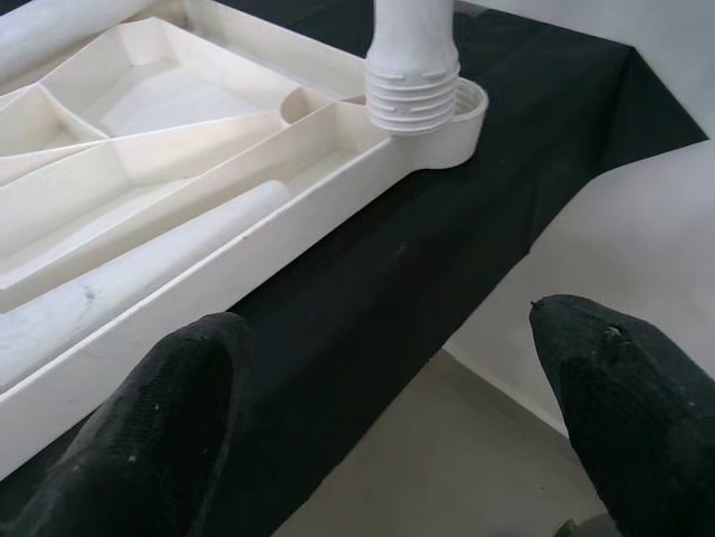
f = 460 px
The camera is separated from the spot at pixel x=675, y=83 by 38.2 cm.
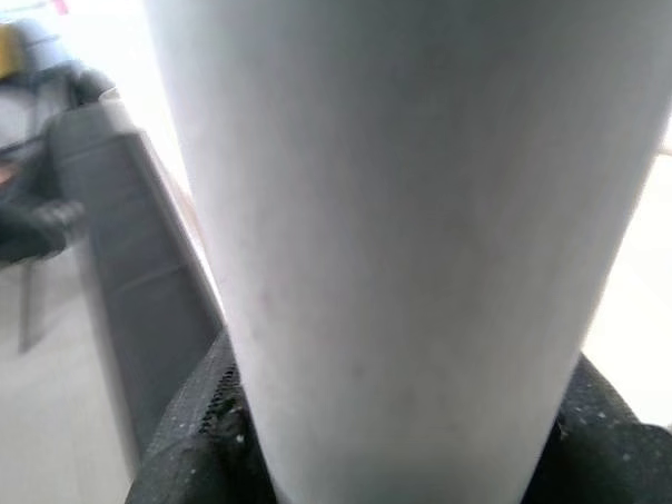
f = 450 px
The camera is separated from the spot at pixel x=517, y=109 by 3.8 cm.
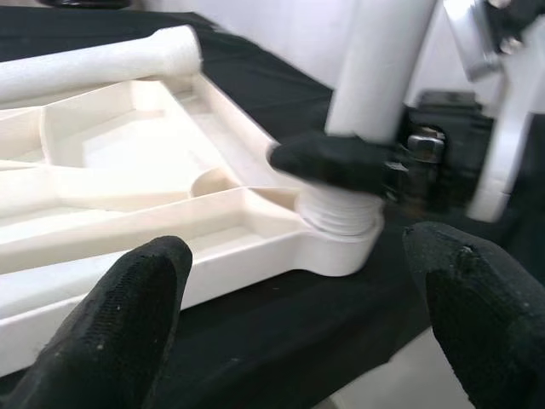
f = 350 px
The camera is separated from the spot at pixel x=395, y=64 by 15.2 cm.
